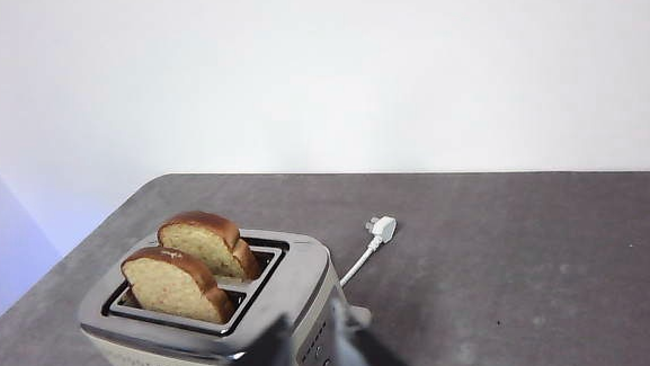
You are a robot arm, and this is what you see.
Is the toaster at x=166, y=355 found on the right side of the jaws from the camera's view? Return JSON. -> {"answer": false}
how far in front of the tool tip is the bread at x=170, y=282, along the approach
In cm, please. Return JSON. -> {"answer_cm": 30}
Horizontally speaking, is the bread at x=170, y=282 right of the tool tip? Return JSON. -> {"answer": false}
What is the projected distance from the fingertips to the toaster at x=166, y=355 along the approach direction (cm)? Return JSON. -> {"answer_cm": 25}
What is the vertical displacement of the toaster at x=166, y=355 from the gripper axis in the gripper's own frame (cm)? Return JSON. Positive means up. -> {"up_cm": -19}
